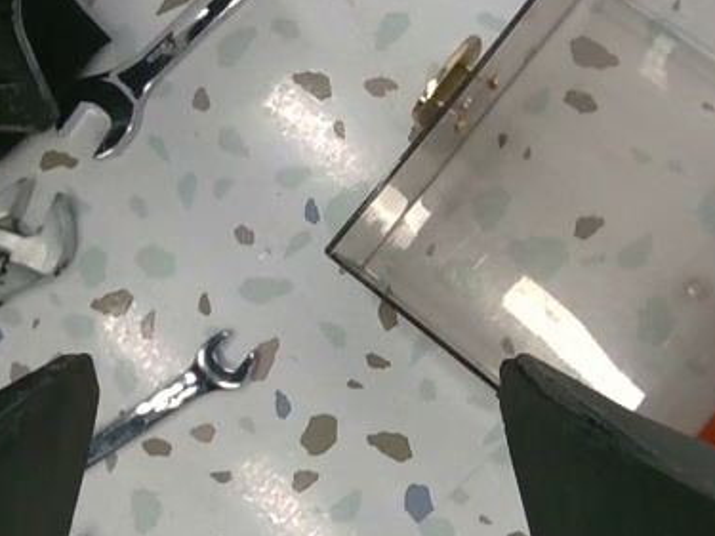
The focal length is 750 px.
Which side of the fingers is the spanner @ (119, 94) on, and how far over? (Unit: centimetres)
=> left 8.4
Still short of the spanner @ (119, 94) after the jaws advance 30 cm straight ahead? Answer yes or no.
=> no
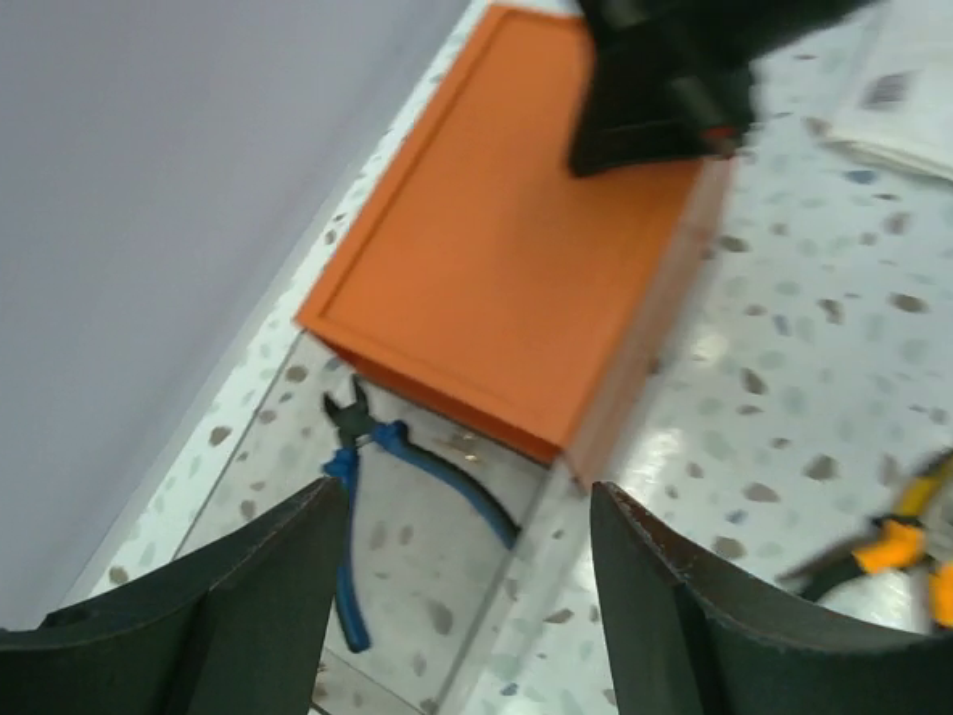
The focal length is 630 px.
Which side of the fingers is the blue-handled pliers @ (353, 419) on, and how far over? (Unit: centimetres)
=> left 7.6
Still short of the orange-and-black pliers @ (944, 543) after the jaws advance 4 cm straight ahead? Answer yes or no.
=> yes
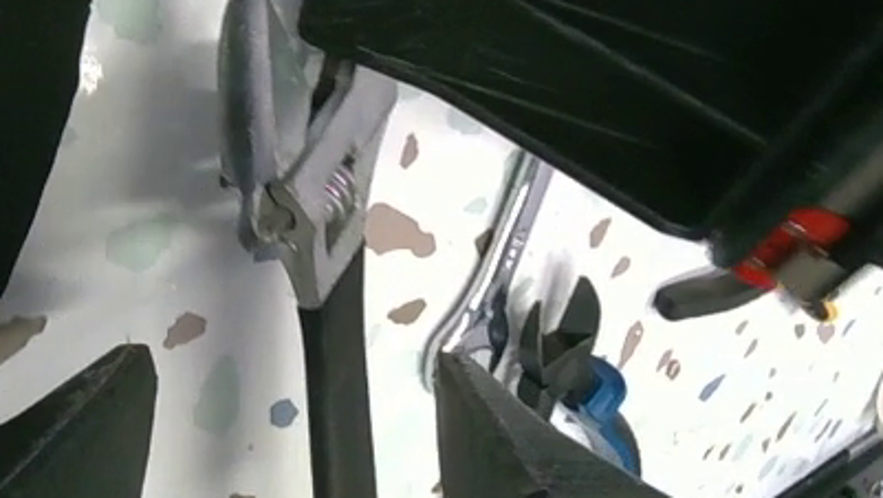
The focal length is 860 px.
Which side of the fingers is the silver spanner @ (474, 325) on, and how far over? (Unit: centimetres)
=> right 4.6
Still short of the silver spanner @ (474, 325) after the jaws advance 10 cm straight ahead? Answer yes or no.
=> no
